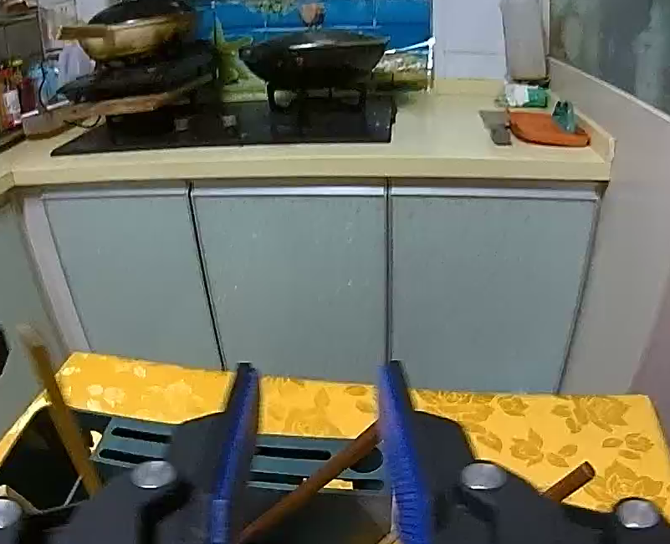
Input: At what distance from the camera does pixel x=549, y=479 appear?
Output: 39.2 centimeters
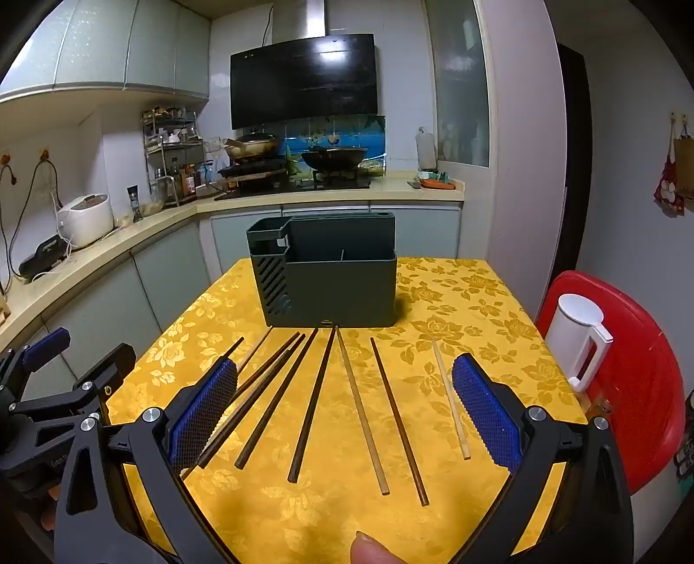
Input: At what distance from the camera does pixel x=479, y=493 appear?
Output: 16.6 centimeters
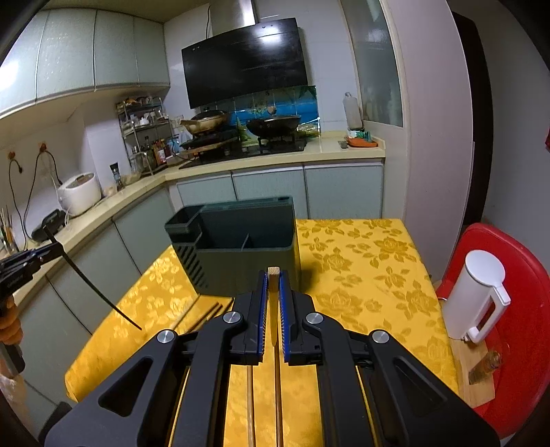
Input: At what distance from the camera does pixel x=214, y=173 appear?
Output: 105.3 centimeters
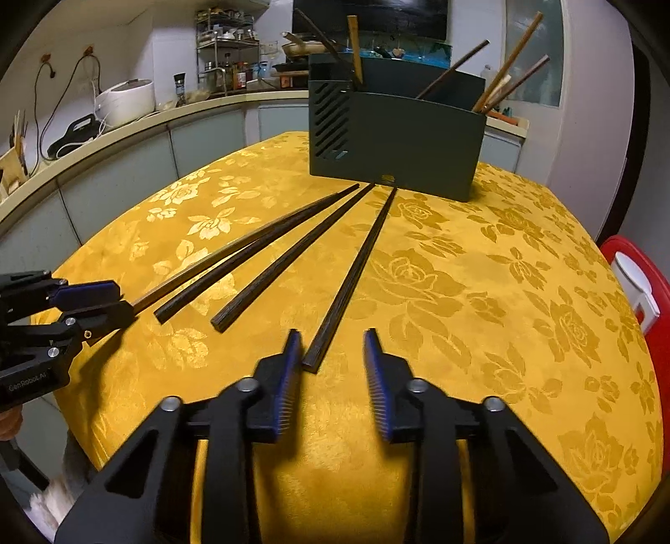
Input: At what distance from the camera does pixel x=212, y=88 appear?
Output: 98.6 centimeters
